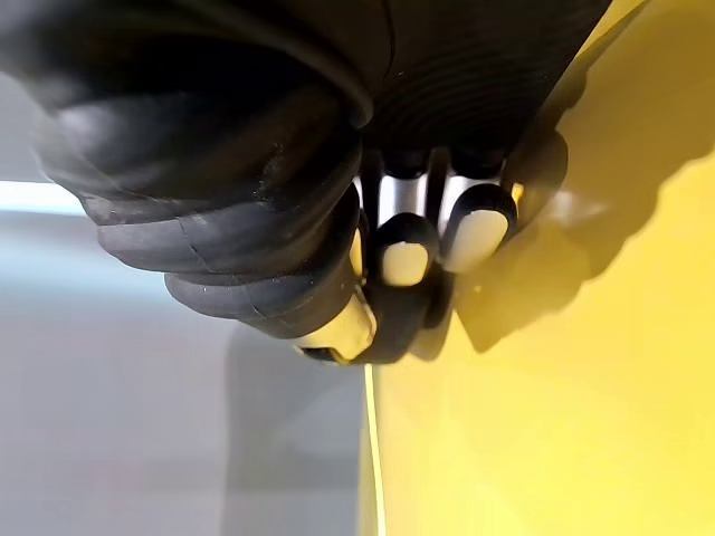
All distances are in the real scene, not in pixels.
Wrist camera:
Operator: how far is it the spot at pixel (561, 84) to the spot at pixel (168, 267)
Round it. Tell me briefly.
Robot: Roughly 12 centimetres in a straight line.
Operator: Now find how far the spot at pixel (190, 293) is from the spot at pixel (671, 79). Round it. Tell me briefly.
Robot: My estimate is 11 centimetres.
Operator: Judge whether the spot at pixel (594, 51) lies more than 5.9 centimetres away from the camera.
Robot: Yes.
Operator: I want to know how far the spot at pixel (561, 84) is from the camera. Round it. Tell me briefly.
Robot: 10 centimetres from the camera.
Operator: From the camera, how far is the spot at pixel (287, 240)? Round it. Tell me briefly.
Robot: Somewhere near 6 centimetres.
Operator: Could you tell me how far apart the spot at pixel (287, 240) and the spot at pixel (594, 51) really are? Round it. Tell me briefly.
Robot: Around 10 centimetres.
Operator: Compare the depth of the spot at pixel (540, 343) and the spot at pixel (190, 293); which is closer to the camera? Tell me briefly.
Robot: The spot at pixel (190, 293) is in front.
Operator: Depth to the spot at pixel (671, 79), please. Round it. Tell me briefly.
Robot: The spot at pixel (671, 79) sits about 7 centimetres away.
